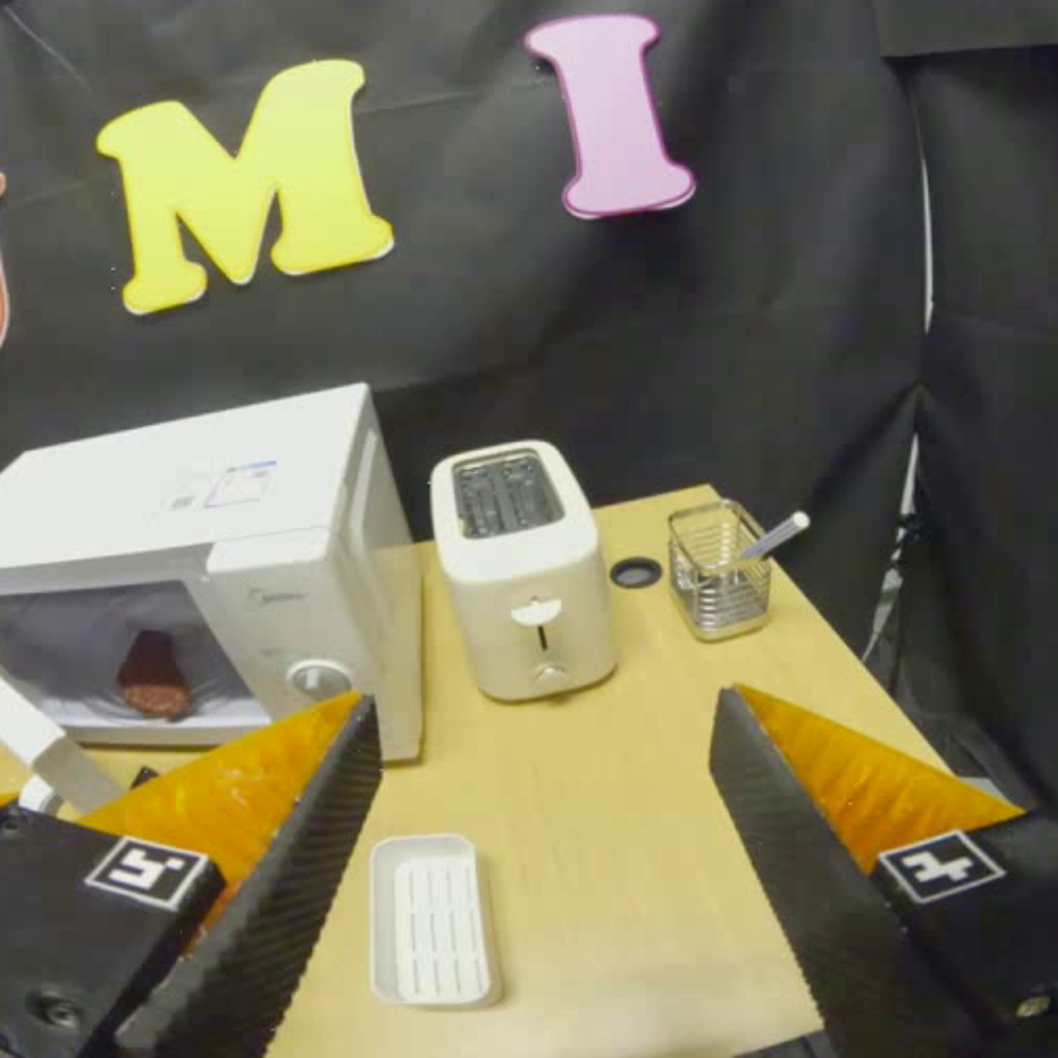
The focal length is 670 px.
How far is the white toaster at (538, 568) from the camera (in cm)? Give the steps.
True span ≈ 11.0 cm
Endpoints: (447, 586), (601, 556)
Apparent span = √((601 − 447)² + (586 − 556)²) = 157 px
Distance from the camera = focal length × true span / apparent span = 670 × 11.0 / 157 = 46.9 cm
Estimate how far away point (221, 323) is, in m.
0.76
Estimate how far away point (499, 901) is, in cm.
33.3
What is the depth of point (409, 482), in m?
0.84
